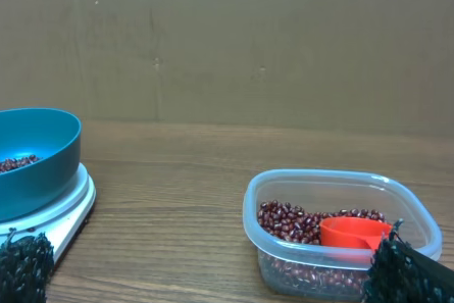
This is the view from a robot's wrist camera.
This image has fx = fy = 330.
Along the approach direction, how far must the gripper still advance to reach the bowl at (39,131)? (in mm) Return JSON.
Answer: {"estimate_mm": 318}
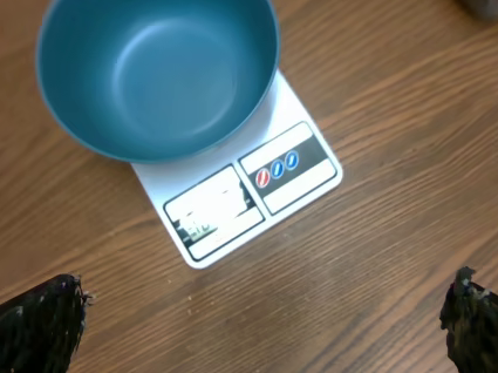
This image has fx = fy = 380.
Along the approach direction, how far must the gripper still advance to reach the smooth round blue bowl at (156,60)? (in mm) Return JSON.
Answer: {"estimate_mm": 263}
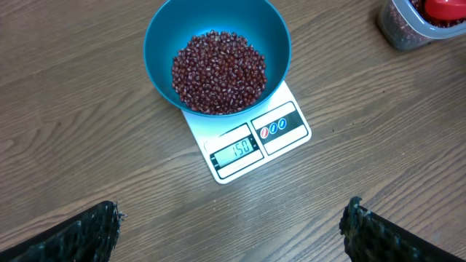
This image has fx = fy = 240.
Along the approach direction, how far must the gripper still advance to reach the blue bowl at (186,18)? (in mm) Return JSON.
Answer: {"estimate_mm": 275}
